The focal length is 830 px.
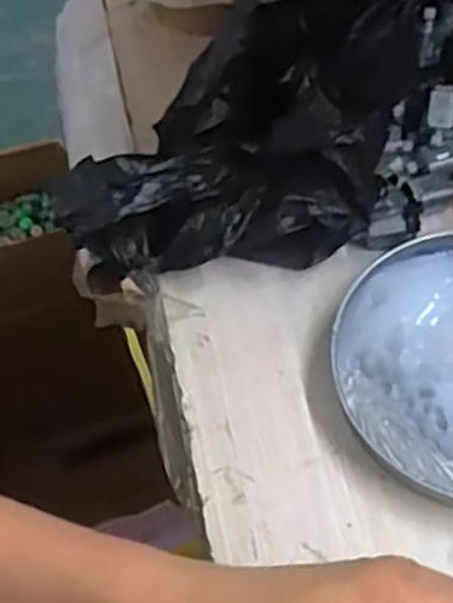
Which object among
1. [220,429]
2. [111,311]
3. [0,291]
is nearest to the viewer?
[220,429]

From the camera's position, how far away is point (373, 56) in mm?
405

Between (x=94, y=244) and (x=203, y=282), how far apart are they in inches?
2.53

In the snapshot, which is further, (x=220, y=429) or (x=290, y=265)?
(x=290, y=265)

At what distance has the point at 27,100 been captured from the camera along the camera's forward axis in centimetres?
151.9

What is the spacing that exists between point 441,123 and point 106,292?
208 mm

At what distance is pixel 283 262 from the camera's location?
17.33 inches

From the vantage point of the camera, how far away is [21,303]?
2.762 ft

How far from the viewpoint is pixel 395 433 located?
395mm

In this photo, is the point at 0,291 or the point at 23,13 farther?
the point at 23,13

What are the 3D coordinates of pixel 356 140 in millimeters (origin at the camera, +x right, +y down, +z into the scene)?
(61, -74, 403)

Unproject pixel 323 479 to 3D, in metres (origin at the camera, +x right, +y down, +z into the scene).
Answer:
(0.045, 0.082, 0.375)

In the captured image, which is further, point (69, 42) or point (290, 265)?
point (69, 42)

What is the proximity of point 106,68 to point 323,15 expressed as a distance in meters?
0.19

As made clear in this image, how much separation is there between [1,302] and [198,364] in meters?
0.47

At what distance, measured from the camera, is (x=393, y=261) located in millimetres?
424

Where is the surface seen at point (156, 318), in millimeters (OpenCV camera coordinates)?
(-36, 10, 432)

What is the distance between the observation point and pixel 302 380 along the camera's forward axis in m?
0.41

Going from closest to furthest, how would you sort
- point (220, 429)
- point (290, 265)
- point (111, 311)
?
point (220, 429), point (290, 265), point (111, 311)

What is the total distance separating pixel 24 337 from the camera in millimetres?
882

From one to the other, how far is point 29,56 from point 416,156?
1205mm

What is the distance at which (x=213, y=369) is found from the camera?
0.41m

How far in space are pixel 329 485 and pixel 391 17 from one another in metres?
0.21
